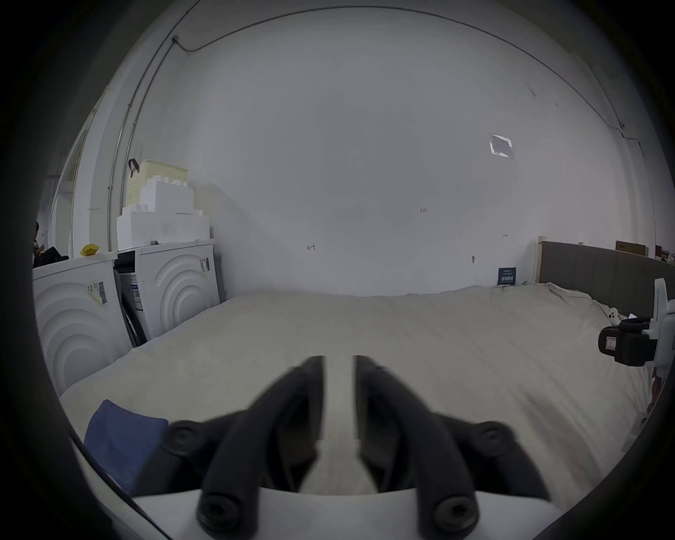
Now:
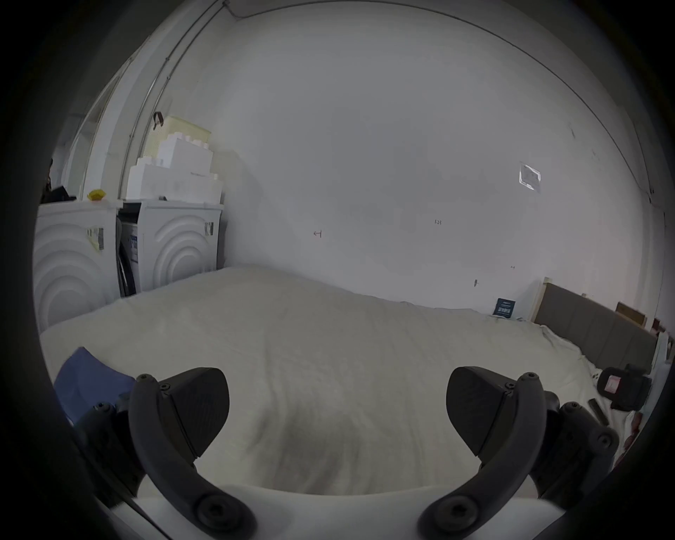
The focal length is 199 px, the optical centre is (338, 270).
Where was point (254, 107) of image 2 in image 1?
[223, 138]
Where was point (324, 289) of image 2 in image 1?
[330, 298]
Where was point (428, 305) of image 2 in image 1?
[433, 291]
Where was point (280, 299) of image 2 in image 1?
[290, 317]
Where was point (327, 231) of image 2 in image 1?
[320, 243]
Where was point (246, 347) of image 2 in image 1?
[269, 369]
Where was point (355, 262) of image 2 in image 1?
[354, 267]
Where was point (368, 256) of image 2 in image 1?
[365, 258]
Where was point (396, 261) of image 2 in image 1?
[393, 256]
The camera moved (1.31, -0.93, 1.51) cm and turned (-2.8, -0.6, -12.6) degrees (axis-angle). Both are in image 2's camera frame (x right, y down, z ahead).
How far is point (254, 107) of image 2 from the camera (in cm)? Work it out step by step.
Match in image 1: (223, 138)
Lens distortion: too large to triangulate
Estimated depth ≈ 97.7 cm
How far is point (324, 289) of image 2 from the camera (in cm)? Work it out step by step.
Match in image 1: (330, 298)
Lens distortion: small
Without the rotation = (330, 298) rotated by (2.8, 0.6, 12.6) degrees = (327, 286)
Parallax in x = 327 - 324 = 3 px, too small to triangulate
Estimated depth ≈ 99.2 cm
